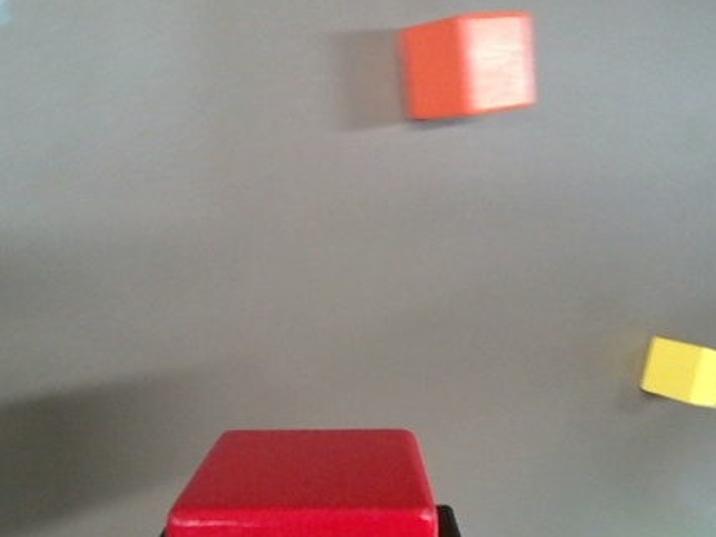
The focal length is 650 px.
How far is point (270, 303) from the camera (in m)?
0.334
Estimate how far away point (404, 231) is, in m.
0.381
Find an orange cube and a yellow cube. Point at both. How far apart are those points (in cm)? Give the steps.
Orange cube: pixel (469, 64), depth ≈ 33.0 cm
Yellow cube: pixel (685, 370), depth ≈ 56.0 cm
Gap across the image ≈ 29.4 cm
Depth gap = 56.0 − 33.0 = 23.0 cm
Distance = √(gap across the image² + depth gap²) = √(29.4² + 23.0²) = 37.3 cm
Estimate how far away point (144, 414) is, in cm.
30.2
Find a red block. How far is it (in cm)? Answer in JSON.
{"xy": [301, 532], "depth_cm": 11.4}
